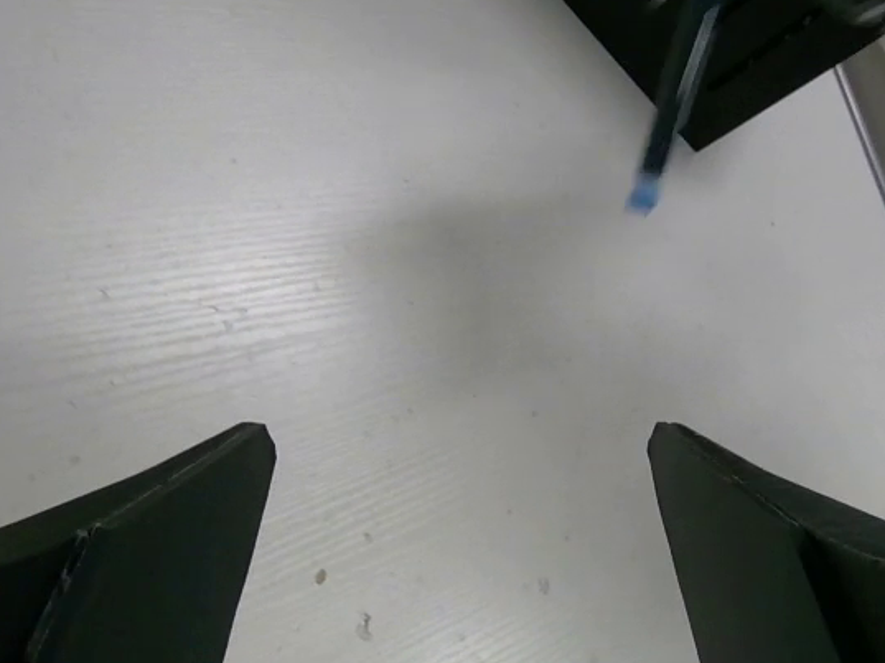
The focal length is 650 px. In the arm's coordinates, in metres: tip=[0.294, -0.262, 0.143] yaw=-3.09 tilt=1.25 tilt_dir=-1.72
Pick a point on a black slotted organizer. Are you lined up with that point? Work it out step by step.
Black slotted organizer: pixel (602, 4)
Spot straight below the gripper: (306, 495)
Offset right in the image ≈ 0.153 m
Offset up in the image ≈ 0.305 m
Image right, in the arm's axes = (cos(yaw), sin(yaw)) = (cos(-3.09), sin(-3.09)) = (-0.999, -0.052)
Image up, in the arm's axes = (-sin(yaw), cos(yaw)) = (0.052, -0.999)
Move = offset right * image right + offset up * image up = 0.153 * (-0.999, -0.052) + 0.305 * (0.052, -0.999) = (-0.137, -0.313) m
New position = tip + move = (0.294, -0.262) + (-0.137, -0.313) = (0.157, -0.575) m
Distance to move = sqrt((-0.137)^2 + (-0.313)^2) = 0.342 m
Lined up (within 0.02 m)? 0.342 >= 0.02, so no
